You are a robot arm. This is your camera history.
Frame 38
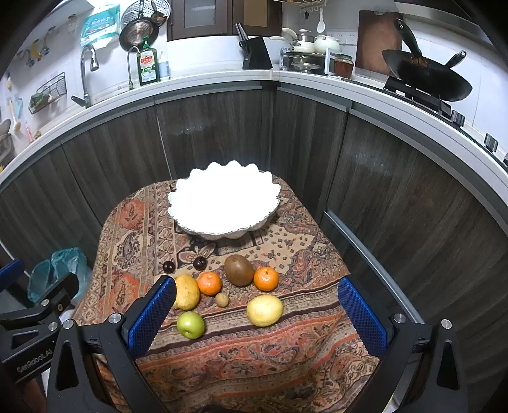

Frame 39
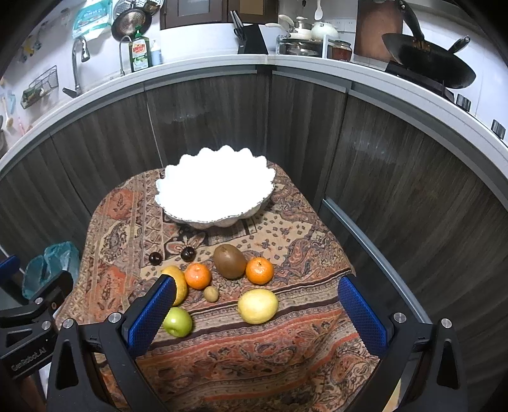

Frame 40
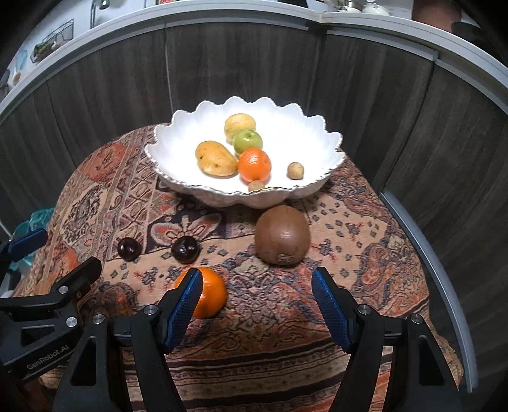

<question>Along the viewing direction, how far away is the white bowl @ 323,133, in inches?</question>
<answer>Approximately 11.4 inches.</answer>
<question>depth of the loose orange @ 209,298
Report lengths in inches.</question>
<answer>Approximately 5.7 inches.</answer>
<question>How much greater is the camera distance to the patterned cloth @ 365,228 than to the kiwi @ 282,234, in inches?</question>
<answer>Approximately 2.4 inches.</answer>
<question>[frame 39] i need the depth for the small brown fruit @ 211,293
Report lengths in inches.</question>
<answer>Approximately 11.7 inches.</answer>
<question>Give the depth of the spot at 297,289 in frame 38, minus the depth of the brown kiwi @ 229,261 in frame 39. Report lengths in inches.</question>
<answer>2.1 inches.</answer>
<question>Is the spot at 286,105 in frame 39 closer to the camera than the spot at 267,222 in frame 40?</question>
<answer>No.</answer>
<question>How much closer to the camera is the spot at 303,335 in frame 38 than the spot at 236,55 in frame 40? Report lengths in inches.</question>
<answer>4.1 inches.</answer>
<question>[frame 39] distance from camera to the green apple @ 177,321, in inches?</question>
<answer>Approximately 9.6 inches.</answer>
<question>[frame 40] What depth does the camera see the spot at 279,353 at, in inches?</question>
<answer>Approximately 5.6 inches.</answer>
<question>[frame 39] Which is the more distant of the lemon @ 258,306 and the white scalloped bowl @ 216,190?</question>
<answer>The white scalloped bowl.</answer>
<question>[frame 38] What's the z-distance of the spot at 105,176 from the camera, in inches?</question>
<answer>Approximately 22.6 inches.</answer>
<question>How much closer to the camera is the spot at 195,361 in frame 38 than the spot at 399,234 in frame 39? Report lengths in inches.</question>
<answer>3.8 inches.</answer>
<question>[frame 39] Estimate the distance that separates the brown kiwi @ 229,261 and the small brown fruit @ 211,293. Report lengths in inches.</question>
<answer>Approximately 2.4 inches.</answer>
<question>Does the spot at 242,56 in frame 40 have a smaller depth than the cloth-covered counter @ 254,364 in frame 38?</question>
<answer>No.</answer>
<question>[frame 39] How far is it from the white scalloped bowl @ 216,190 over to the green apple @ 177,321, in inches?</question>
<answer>Approximately 13.4 inches.</answer>
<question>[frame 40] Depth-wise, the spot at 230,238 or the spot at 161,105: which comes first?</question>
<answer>The spot at 230,238.</answer>
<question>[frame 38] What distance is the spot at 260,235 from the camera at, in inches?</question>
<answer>Approximately 18.2 inches.</answer>
